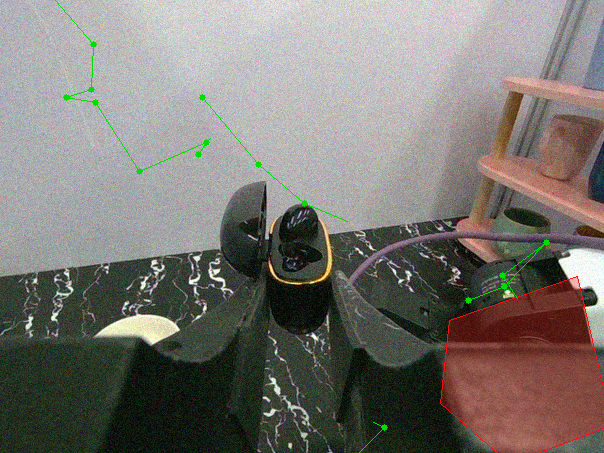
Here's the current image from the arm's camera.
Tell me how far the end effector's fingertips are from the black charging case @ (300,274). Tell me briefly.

About 2.5 centimeters.

